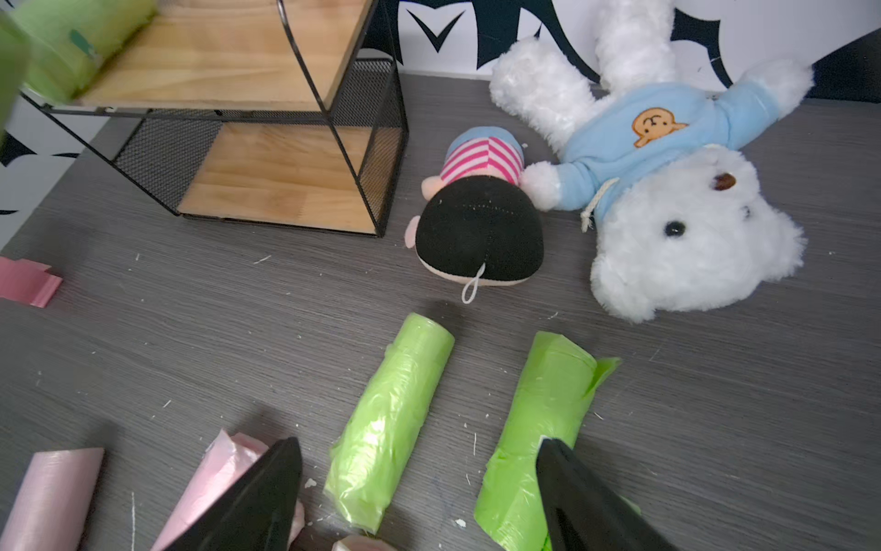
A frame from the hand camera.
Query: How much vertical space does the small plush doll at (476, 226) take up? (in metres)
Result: 0.10 meters
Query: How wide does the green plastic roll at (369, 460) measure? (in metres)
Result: 0.05 meters
